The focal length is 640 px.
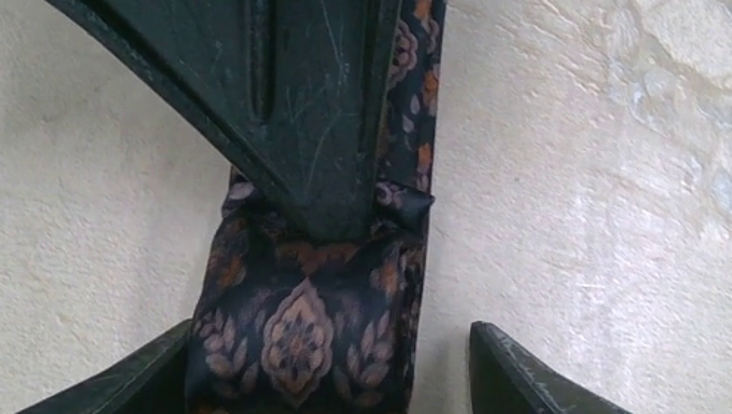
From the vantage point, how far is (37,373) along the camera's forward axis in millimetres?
153

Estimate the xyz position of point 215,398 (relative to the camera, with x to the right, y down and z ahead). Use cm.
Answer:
(-2.8, 3.6, 11.8)

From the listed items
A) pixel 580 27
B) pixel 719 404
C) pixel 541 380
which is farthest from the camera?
pixel 580 27

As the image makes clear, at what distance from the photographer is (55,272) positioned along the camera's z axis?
0.159m

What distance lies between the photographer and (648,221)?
0.540ft

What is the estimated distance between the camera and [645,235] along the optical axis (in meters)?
0.163

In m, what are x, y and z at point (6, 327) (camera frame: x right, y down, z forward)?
(-0.088, 0.030, 0.155)

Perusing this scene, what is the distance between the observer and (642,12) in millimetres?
180

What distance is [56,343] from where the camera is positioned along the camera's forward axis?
0.507 ft

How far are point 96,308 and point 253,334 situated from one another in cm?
6.1

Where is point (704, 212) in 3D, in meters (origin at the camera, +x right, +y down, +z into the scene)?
(0.088, 0.001, 0.165)

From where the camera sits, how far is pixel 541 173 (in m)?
0.167

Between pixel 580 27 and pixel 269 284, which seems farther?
pixel 580 27

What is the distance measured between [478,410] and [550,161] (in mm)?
69

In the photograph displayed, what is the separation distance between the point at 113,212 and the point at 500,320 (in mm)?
102

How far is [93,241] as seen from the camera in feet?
0.529

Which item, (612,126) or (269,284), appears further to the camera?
(612,126)

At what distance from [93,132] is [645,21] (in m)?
0.153

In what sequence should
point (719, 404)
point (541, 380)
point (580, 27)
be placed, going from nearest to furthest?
point (541, 380)
point (719, 404)
point (580, 27)

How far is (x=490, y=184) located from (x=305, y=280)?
0.217 feet

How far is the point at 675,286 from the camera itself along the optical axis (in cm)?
16.0

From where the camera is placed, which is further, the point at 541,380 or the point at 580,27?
the point at 580,27

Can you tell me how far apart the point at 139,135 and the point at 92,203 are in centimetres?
2.1
